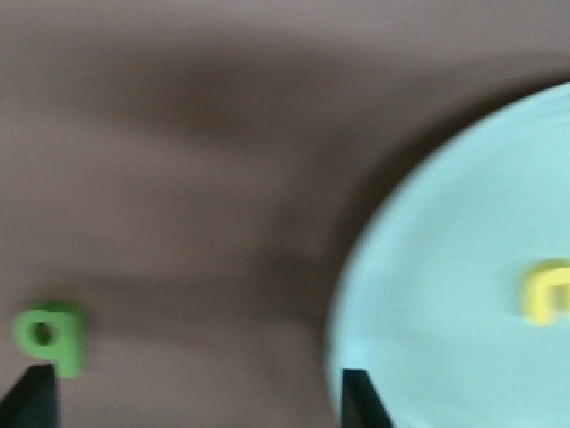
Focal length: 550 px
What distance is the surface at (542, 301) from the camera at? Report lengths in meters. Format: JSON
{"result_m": 0.217}

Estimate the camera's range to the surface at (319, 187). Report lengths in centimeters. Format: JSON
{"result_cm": 20.9}

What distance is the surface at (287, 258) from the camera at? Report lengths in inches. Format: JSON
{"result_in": 8.6}

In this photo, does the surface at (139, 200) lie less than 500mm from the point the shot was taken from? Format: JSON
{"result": true}

